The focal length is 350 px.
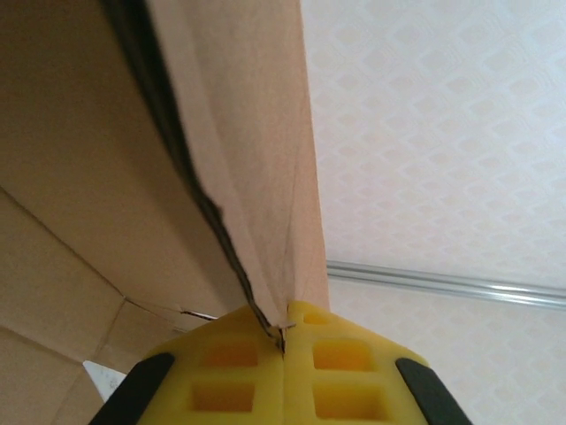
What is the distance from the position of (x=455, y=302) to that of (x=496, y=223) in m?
0.251

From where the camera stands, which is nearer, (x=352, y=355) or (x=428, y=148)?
(x=352, y=355)

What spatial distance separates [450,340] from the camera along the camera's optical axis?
2.405 feet

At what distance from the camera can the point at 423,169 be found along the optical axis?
56.0cm

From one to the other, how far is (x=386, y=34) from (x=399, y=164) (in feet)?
0.707

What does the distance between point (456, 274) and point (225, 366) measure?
32.69 inches

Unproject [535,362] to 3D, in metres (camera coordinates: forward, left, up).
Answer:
(0.683, -0.505, -0.302)

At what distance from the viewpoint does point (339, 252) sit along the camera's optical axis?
830 mm

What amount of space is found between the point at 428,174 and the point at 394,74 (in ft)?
0.629

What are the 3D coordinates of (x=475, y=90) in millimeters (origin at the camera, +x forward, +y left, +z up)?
(435, -246, 152)

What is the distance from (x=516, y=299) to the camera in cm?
76.0

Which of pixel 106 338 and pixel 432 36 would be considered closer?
pixel 106 338

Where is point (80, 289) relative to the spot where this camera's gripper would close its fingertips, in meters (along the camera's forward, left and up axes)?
(0.108, 0.121, -0.017)

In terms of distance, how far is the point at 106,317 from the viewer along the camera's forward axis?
8.94 inches

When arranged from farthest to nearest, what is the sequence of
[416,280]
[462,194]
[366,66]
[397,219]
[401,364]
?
[416,280] > [397,219] > [462,194] > [366,66] > [401,364]

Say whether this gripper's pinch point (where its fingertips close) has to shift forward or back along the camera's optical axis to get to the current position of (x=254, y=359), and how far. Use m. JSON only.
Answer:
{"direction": "back", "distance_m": 0.025}

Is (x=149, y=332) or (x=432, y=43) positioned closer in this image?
(x=149, y=332)

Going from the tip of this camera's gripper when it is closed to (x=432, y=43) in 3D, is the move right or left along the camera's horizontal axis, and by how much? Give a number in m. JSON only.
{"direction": "right", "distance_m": 0.177}

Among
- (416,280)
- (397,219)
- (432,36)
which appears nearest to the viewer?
(432,36)

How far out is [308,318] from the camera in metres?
0.081

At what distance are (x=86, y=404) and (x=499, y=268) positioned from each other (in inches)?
30.40

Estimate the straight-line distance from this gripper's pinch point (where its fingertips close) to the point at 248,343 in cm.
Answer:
2.6

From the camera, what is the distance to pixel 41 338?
7.52 inches

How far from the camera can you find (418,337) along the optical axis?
0.746 metres

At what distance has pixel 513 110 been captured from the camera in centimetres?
44.2

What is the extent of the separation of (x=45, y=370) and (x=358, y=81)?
0.449 meters

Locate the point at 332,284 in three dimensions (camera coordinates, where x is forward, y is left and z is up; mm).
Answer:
(857, -124, -182)
